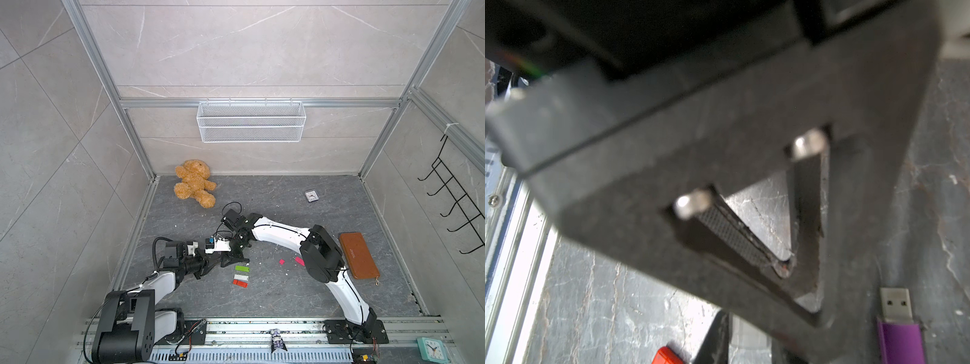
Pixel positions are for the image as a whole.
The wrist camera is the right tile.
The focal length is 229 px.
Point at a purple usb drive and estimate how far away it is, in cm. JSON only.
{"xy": [902, 354], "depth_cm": 10.5}
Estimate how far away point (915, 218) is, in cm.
11.9
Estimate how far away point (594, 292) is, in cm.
16.7
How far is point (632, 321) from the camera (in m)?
0.153
